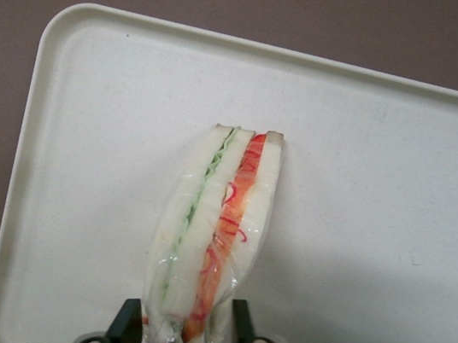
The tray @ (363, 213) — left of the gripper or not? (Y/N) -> N
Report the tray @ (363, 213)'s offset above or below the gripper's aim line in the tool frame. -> up by 4.0 centimetres
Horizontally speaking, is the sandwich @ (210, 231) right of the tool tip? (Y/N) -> Y
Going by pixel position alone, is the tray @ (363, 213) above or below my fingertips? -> above
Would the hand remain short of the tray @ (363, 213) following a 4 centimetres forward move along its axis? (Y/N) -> Y
